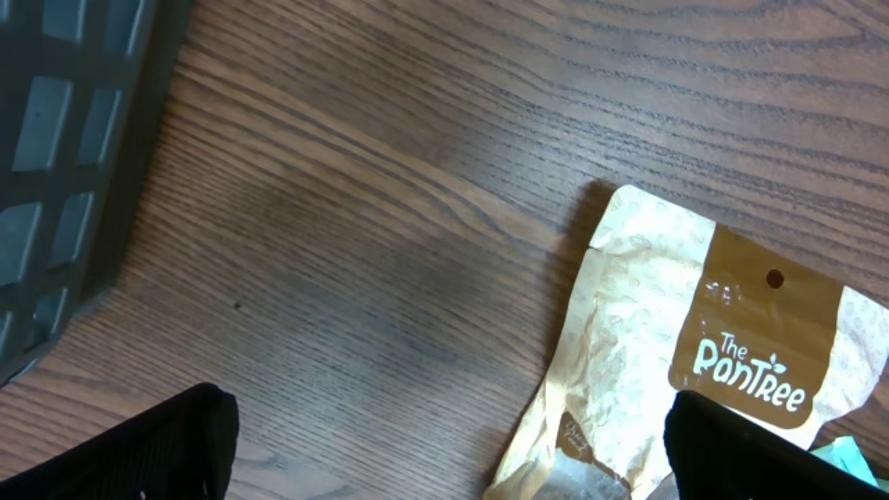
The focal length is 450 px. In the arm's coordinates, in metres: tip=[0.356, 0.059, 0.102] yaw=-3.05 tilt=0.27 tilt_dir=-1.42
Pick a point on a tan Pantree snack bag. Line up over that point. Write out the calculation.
Tan Pantree snack bag: at (702, 314)
Going straight down, the gripper lands at: (448, 280)
Error right in the picture ≈ 0.098 m
Error up in the picture ≈ -0.004 m
Picture right, in the arm's axes = (cos(yaw), sin(yaw)) = (cos(-3.05), sin(-3.05)) = (-0.996, -0.091)
Picture up, in the arm's axes = (-sin(yaw), cos(yaw)) = (0.091, -0.996)
Move = error right × picture right + error up × picture up = 0.098 × (-0.996, -0.091) + (-0.004) × (0.091, -0.996) = (-0.098, -0.005) m
Goal = tip + move = (0.356, 0.059) + (-0.098, -0.005) = (0.258, 0.054) m
Length of the move = √((-0.098)² + (-0.005)²) = 0.098 m
Lined up to begin with (within 0.02 m)? 0.098 ≥ 0.02, so no
